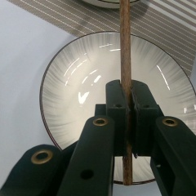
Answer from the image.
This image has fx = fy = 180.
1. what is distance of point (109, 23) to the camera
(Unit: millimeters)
about 292 mm
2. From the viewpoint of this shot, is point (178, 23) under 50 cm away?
yep
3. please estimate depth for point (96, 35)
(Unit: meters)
about 0.225 m
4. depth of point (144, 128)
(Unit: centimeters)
about 8.2 cm
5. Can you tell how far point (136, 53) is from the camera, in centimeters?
about 24.3 cm
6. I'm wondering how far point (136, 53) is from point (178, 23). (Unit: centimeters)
about 15.2 cm
